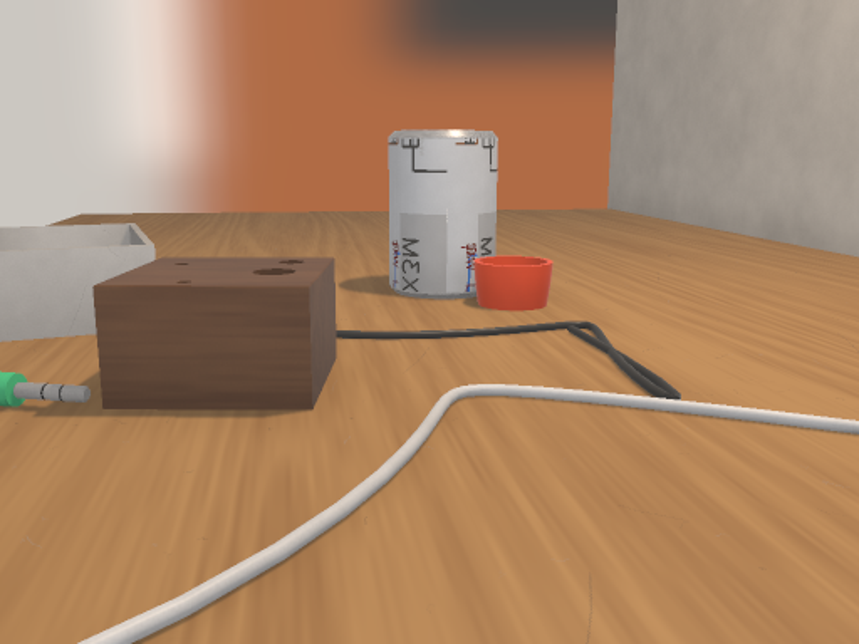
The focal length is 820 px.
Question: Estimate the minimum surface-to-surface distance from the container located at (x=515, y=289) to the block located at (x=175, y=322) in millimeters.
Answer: 145 mm.

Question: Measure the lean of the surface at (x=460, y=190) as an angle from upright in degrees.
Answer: 0 degrees.

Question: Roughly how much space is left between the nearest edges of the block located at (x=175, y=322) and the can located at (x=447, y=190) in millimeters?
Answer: 159 mm.

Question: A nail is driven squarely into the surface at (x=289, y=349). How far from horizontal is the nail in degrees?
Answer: 0 degrees.

